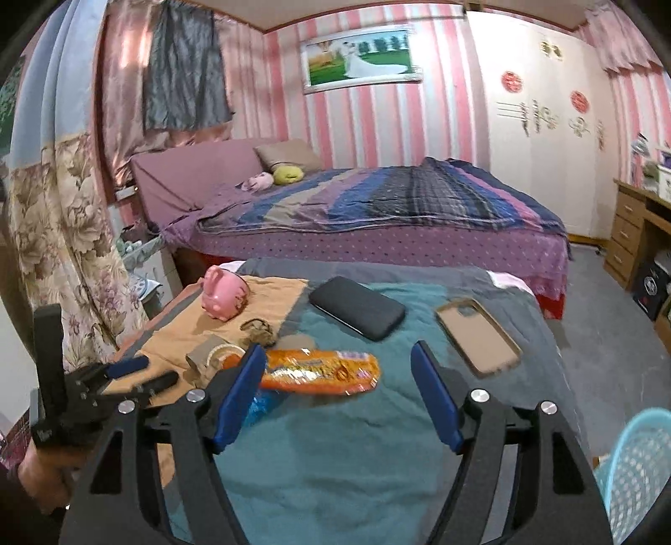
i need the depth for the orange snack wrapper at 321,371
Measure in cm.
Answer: 27.7 centimetres
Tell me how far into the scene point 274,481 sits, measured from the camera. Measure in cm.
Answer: 17.5 centimetres
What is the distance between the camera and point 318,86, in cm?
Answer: 234.3 centimetres
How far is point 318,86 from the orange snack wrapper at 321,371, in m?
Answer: 3.046 metres
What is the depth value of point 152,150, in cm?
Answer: 130.7 centimetres
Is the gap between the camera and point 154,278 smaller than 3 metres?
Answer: yes
